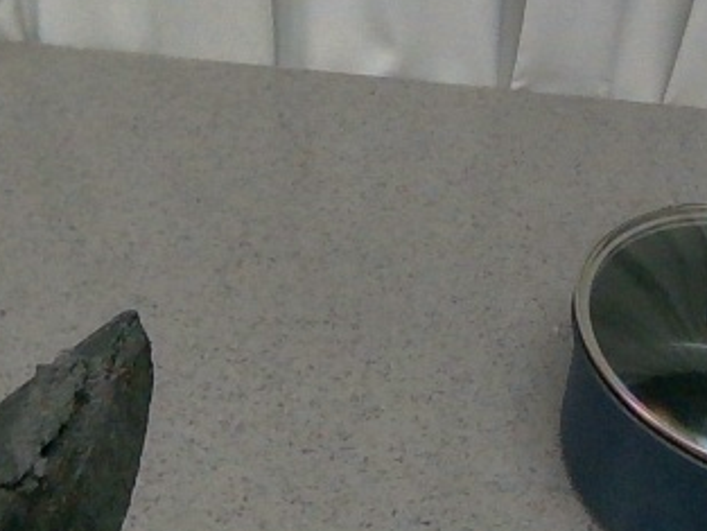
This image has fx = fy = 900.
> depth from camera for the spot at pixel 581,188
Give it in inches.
Estimated at 24.0 in.
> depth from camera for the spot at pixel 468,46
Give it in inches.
Estimated at 27.4 in.
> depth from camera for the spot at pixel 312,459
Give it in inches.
Estimated at 16.8 in.
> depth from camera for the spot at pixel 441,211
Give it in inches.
Estimated at 23.0 in.
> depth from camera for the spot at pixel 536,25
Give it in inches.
Estimated at 26.4 in.
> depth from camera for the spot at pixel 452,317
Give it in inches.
Estimated at 19.9 in.
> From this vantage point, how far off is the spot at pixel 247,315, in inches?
Looks like 19.9 in.
